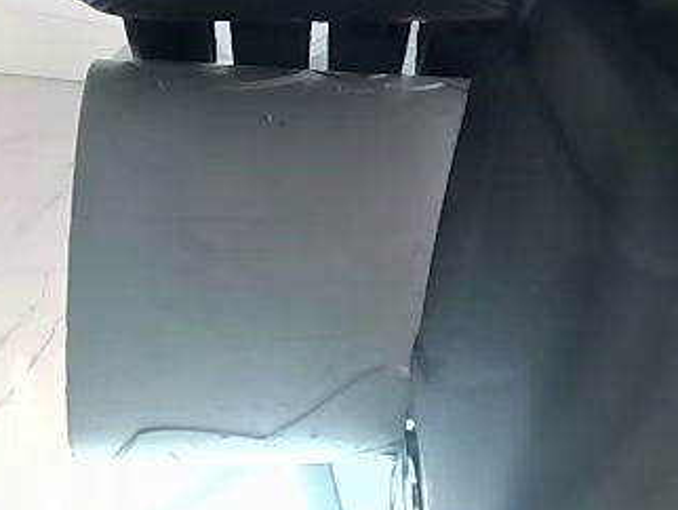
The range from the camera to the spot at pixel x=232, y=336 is nine centimetres.
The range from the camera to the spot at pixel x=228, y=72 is ten centimetres.
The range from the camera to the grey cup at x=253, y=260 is nine centimetres.
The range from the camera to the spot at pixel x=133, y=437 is nine centimetres.
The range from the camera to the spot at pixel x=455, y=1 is eight centimetres.
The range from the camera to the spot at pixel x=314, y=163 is nine centimetres.
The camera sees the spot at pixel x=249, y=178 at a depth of nine centimetres.
